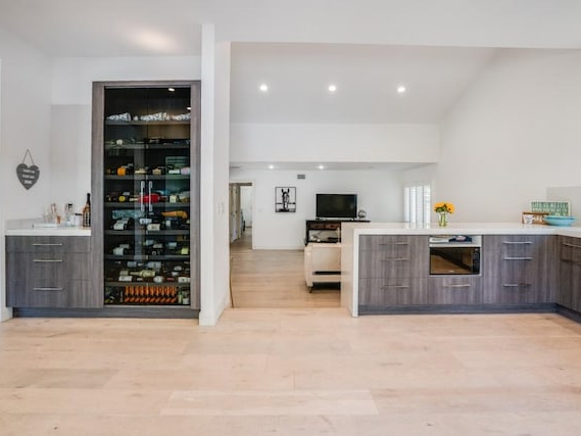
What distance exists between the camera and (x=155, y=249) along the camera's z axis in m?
3.48

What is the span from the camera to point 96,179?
3.24m

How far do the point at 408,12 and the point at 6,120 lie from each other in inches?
147

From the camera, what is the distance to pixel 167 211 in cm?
347

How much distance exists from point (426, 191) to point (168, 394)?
7566 millimetres

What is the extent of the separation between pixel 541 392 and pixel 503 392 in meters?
0.22

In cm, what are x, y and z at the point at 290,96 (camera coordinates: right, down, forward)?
(0, -223, 629)

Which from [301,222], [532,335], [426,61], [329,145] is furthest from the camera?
[301,222]

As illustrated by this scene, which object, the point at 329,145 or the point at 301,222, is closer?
the point at 329,145

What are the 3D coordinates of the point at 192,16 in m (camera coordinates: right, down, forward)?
(-0.84, -1.73, 2.95)

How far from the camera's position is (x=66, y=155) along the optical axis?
12.3 ft

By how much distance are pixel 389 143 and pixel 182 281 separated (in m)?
5.56

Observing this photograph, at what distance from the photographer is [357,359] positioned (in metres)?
2.47

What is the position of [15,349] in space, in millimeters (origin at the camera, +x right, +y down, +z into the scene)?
(-2116, 1014, 2632)

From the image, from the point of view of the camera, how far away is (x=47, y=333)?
9.71 feet

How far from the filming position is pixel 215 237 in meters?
3.26

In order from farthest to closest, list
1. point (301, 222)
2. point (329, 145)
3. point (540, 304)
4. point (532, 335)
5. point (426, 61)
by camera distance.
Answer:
point (301, 222) → point (329, 145) → point (426, 61) → point (540, 304) → point (532, 335)

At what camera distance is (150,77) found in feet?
12.2

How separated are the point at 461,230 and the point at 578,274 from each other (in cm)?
105

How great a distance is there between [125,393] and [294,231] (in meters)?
8.07

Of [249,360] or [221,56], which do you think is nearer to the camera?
[249,360]

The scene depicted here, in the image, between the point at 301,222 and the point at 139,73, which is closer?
the point at 139,73

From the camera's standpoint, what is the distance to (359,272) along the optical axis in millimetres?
3353
